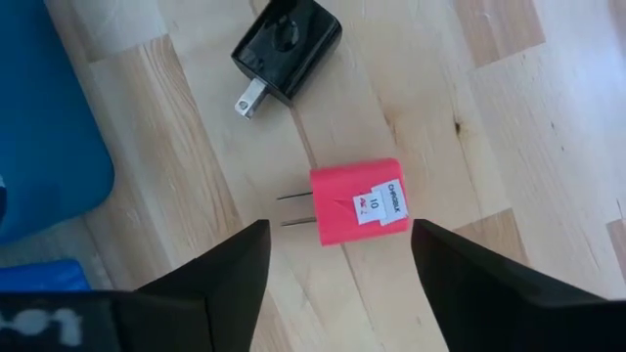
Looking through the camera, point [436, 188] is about 6 inches away.
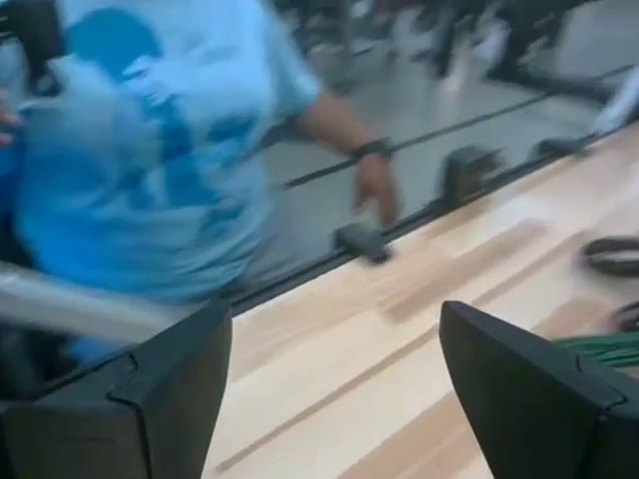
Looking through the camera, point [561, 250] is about 16 inches away.
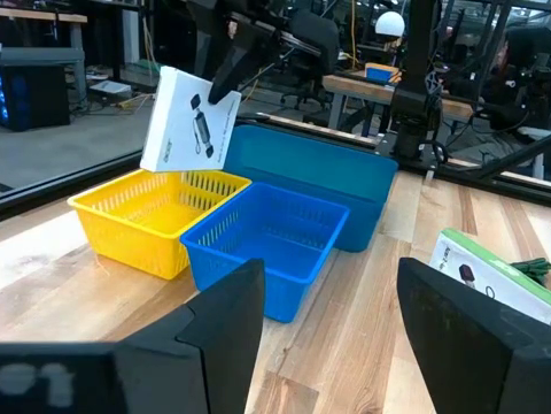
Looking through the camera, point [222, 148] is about 15 inches away.
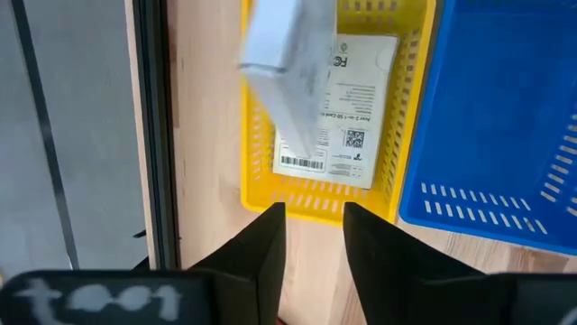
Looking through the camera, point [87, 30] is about 52 inches away.
